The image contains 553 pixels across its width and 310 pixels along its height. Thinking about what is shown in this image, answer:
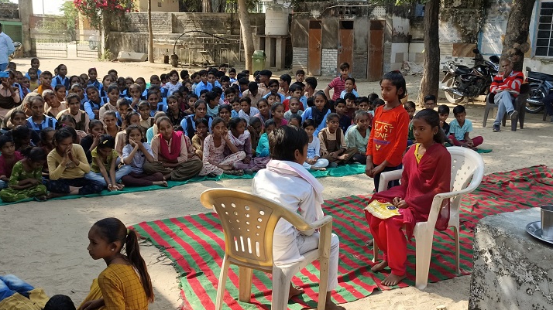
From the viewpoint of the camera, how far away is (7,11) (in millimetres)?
24367

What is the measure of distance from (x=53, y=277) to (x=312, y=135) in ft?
13.2

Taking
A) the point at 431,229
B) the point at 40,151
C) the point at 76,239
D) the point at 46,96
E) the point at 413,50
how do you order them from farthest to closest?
the point at 413,50 > the point at 46,96 > the point at 40,151 > the point at 76,239 > the point at 431,229

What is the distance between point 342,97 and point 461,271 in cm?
499

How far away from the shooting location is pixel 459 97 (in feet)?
39.4

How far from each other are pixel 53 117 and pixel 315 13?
1284 cm

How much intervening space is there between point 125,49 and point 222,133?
59.5 feet

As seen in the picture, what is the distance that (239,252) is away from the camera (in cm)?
299

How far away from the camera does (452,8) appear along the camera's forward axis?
1491 cm

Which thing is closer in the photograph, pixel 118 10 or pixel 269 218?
pixel 269 218

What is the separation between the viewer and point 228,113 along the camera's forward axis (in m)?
7.09

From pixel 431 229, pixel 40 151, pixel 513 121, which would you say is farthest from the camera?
pixel 513 121

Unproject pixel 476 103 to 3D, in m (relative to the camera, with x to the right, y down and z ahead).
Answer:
(4.69, -1.20, 12.56)

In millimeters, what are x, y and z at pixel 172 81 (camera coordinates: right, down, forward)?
(-1888, -1334, 9877)

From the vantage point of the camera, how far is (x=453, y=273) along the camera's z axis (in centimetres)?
390

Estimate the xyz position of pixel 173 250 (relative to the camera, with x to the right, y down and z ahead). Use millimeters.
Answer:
(-814, 757, 4294)

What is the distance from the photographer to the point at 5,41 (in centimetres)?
1109

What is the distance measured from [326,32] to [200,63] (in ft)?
18.9

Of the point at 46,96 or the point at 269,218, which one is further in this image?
the point at 46,96

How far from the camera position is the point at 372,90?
1480 cm

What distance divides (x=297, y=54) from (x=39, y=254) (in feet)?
50.0

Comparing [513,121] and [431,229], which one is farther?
[513,121]

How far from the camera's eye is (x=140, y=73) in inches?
717
